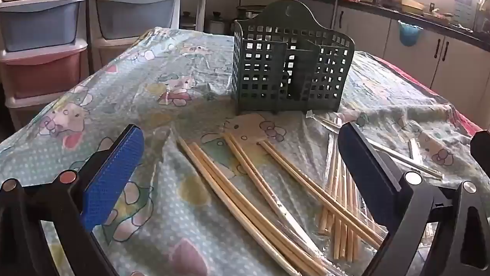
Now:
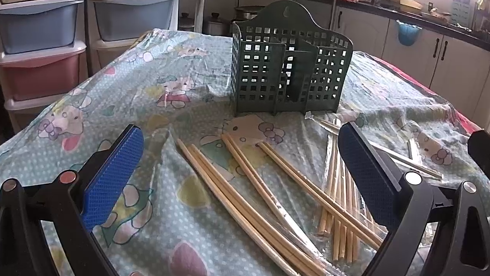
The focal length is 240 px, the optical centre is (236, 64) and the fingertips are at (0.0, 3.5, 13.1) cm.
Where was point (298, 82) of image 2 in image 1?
[299, 81]
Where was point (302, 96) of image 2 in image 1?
[303, 95]
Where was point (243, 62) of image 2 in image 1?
[245, 60]
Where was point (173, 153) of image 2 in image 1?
[174, 150]
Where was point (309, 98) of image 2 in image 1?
[311, 97]
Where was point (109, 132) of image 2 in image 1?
[110, 130]
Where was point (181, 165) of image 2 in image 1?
[182, 163]
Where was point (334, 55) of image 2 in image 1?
[335, 54]
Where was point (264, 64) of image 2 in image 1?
[266, 62]
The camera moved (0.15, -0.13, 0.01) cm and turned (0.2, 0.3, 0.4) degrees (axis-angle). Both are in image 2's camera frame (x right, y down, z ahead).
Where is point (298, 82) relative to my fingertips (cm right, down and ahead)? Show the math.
Same point in image 1: (299, 81)
Lens distortion: small
Without the rotation = (299, 81) rotated by (-0.2, -0.3, -0.4) degrees = (298, 81)
Disparity in y = 81 - 82 = -1 px, too small to triangulate
Depth ~ 34.3 cm
Right of the camera ~ 9.0 cm
Down from the camera ~ 2.8 cm
From the fingertips = (right, down, depth) - fingertips = (9.0, 2.8, 34.3) - (0.0, 3.5, 13.1) = (9.0, -0.7, 21.2) cm
Between the fingers? no
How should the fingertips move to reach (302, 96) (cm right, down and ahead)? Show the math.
Same point in image 1: (303, 95)
Lens distortion: small
Without the rotation = (303, 95) rotated by (-0.2, -0.3, -0.4) degrees = (302, 95)
Disparity in y = 95 - 96 = -1 px, too small to triangulate
Depth ~ 34.7 cm
Right of the camera ~ 9.8 cm
Down from the camera ~ 4.8 cm
From the fingertips = (right, down, depth) - fingertips = (9.8, 4.8, 34.7) - (0.0, 3.5, 13.1) = (9.8, 1.3, 21.6) cm
Between the fingers? no
